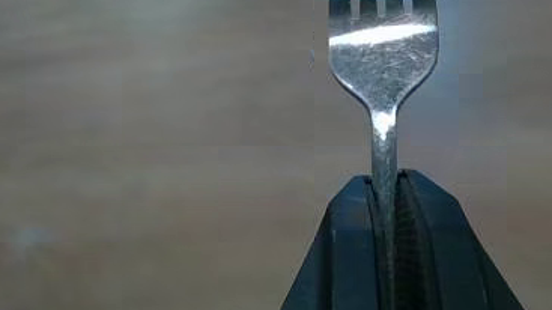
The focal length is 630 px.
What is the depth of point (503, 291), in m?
0.074
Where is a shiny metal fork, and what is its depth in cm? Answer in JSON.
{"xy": [379, 54], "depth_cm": 11.7}
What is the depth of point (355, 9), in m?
0.129
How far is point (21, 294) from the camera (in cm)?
18.7
